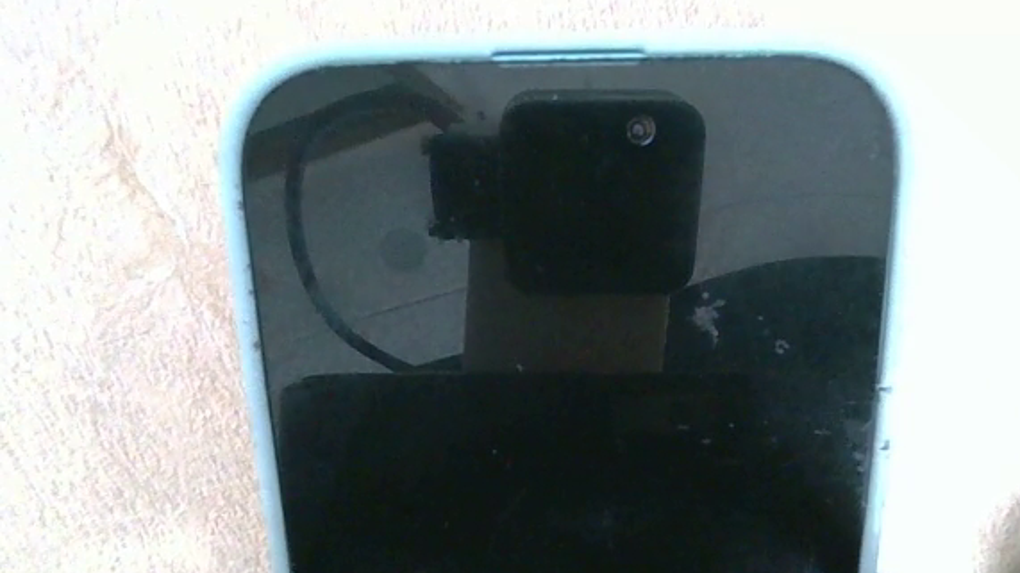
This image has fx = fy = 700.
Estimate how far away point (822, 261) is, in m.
0.076
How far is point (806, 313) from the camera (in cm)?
7.7
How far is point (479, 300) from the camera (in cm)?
7.6
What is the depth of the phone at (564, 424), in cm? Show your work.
Real size: about 7.3 cm
Opposite edges: (254, 424), (885, 424)
Apparent size = 885 - 254 = 631 px
Distance = focal length * real size / apparent size = 700 * 7.3 / 631 = 8.1 cm
